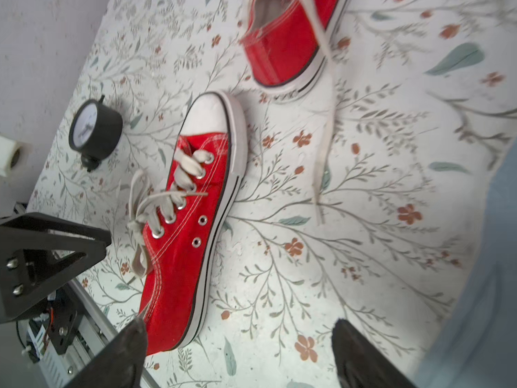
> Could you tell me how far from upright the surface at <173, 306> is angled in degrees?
20
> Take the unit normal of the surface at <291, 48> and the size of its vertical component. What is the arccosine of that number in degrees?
63
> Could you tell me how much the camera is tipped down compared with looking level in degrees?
61
